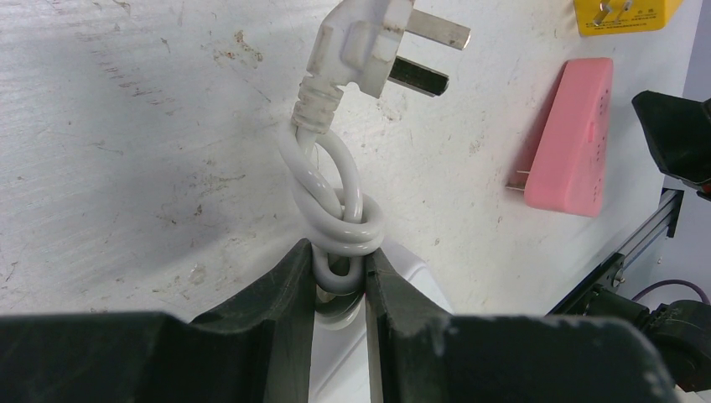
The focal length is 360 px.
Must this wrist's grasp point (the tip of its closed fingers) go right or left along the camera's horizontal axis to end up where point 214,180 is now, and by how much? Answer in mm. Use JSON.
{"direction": "left", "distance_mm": 59}

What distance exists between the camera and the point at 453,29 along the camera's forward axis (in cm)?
10.1

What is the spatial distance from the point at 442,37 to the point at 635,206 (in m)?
0.558

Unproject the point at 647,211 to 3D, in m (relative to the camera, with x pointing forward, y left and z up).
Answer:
(0.551, -0.453, -0.008)

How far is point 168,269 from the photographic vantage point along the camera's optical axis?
167 millimetres

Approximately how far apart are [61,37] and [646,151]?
60.9 centimetres

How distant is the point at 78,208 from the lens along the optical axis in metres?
0.140

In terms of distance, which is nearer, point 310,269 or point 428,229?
point 310,269

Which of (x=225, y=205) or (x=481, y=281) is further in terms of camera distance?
(x=481, y=281)

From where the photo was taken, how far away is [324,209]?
0.391ft

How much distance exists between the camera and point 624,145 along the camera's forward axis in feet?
1.410

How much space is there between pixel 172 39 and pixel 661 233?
2.596 ft

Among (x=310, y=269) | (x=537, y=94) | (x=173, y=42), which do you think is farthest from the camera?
(x=537, y=94)

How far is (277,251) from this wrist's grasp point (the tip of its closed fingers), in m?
0.060

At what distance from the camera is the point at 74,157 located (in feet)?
0.443

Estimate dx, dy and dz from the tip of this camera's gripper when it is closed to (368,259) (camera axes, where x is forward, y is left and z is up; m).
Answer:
(-0.025, -0.010, -0.002)

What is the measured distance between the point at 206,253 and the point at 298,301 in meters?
0.094

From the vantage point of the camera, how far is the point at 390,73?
0.109 m

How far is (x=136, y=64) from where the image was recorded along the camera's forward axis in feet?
0.453

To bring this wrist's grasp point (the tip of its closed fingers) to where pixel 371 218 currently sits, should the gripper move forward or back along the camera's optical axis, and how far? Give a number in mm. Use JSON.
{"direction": "back", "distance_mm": 23}

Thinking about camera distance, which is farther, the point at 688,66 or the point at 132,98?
the point at 688,66

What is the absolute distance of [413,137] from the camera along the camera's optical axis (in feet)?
0.758

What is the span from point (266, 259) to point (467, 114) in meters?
0.168

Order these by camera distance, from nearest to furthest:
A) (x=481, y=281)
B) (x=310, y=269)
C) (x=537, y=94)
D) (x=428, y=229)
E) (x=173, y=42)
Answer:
(x=310, y=269)
(x=173, y=42)
(x=428, y=229)
(x=537, y=94)
(x=481, y=281)

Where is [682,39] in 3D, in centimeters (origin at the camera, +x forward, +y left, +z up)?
(43.9, -40.3, 20.4)

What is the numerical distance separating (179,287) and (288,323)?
4.35 inches

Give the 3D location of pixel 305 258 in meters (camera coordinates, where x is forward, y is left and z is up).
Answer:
(0.120, 0.016, -0.017)
